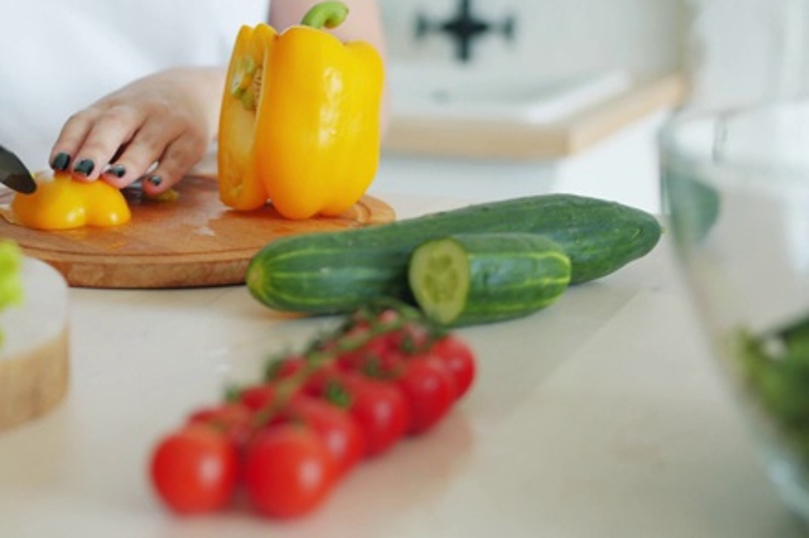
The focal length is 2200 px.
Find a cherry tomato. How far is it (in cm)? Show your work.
Position in the image: (286, 470)
Edges: (286, 424), (288, 516)
Span in pixels = sqrt((288 - 286)^2 + (516 - 424)^2) = 92 px
True span ≈ 3.2 cm
Depth = focal length * true span / span in pixels = 2200 * 3.2 / 92 = 76.5 cm
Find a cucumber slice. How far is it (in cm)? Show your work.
Position in the image: (487, 277)
Edges: (410, 282), (570, 269)
Span in pixels = sqrt((570 - 410)^2 + (282 - 269)^2) = 161 px
True span ≈ 7.1 cm
Depth = focal length * true span / span in pixels = 2200 * 7.1 / 161 = 97.0 cm
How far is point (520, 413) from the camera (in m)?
0.878
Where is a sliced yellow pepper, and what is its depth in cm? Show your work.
Position in the image: (299, 118)
Edges: (281, 214), (323, 2)
Span in pixels = sqrt((323 - 281)^2 + (214 - 2)^2) = 216 px
True span ≈ 11.4 cm
Depth = focal length * true span / span in pixels = 2200 * 11.4 / 216 = 116.1 cm
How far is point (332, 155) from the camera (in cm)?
115.7
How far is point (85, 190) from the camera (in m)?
1.141
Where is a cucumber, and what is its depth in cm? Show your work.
Position in the image: (393, 245)
Edges: (246, 279), (655, 220)
Span in pixels = sqrt((655 - 246)^2 + (279 - 220)^2) = 413 px
True span ≈ 18.5 cm
Depth = focal length * true span / span in pixels = 2200 * 18.5 / 413 = 98.5 cm
